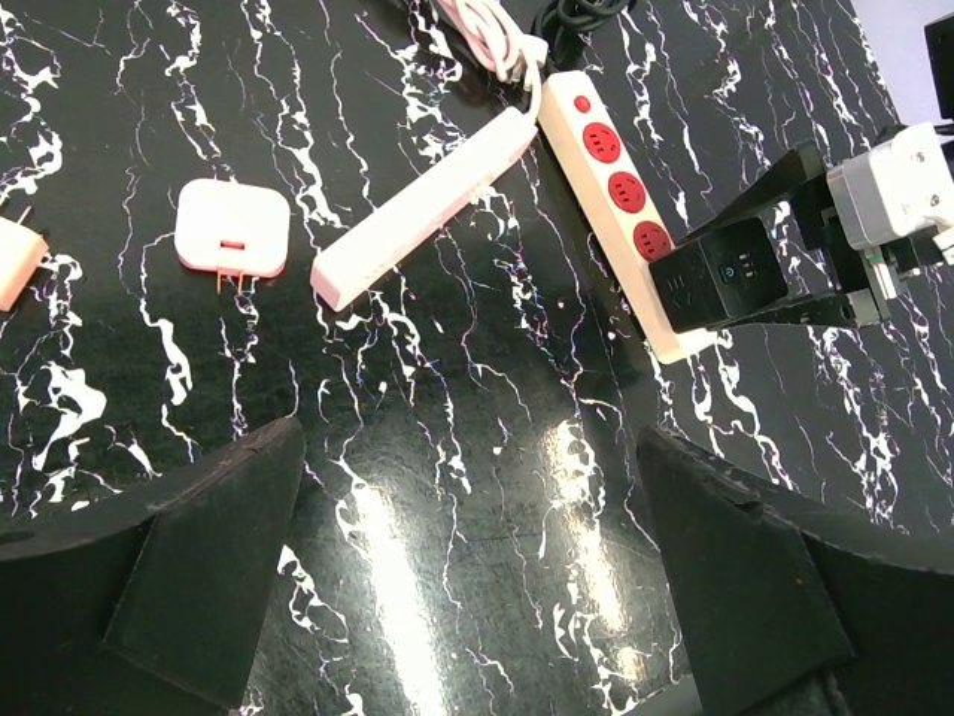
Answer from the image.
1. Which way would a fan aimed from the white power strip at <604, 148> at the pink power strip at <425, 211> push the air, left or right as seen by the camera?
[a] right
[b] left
b
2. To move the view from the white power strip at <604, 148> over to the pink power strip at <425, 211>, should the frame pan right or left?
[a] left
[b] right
a
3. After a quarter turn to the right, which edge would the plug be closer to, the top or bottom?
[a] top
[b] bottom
b
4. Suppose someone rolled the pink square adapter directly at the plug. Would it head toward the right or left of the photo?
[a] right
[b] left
a
